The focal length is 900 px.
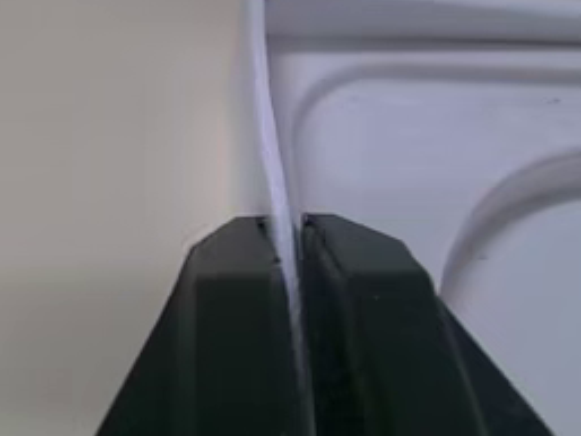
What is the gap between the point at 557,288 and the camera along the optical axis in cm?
11.3

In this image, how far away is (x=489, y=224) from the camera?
4.46 inches

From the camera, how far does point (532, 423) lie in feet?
0.224

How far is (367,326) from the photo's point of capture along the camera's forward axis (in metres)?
0.072

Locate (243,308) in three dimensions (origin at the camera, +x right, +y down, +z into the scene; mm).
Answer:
(-4, 7, 73)

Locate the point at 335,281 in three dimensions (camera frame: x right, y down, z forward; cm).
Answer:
(0.4, 0.5, 7.7)

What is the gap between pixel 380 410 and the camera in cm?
6.6

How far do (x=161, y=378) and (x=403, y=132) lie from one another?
57 millimetres

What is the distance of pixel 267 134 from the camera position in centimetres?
10.5

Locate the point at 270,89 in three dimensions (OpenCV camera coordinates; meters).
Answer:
(-0.003, -0.016, 0.111)

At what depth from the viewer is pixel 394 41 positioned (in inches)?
4.69

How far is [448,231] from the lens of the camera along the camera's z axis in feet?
0.359

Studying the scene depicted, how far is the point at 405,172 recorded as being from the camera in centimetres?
11.1
